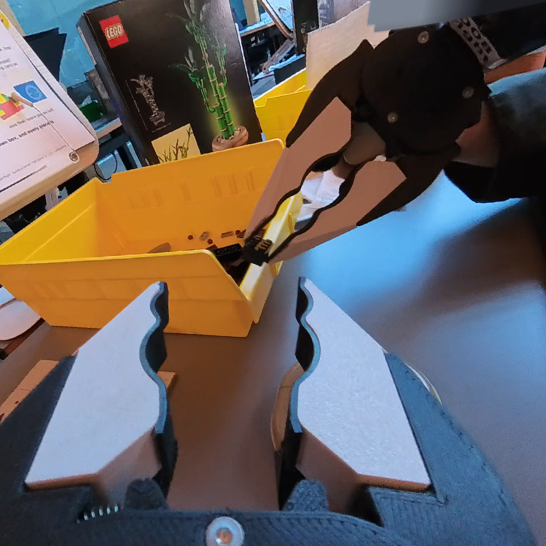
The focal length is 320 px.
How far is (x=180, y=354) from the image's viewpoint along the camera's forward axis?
284 mm

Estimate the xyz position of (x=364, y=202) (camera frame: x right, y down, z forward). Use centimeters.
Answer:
(5.6, -4.3, 22.7)

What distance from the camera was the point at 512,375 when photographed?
0.709 feet

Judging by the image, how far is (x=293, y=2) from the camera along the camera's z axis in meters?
1.165

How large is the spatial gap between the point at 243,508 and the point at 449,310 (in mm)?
208

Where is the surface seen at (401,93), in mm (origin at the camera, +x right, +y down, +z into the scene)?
(72, -102, 218)

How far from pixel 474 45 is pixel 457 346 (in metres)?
0.176

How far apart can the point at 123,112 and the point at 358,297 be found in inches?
15.55

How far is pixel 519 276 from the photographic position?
0.931 feet

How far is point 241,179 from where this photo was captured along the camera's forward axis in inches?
16.03

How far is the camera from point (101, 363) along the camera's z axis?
81mm

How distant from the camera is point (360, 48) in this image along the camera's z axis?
0.218 meters

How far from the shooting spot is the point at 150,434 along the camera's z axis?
2.49 inches

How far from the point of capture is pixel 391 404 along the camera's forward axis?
7.7cm

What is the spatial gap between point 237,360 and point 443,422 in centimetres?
20.8

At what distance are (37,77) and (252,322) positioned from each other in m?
0.439

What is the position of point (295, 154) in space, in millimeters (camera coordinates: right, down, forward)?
(12, -73, 222)

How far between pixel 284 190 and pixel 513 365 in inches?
7.26
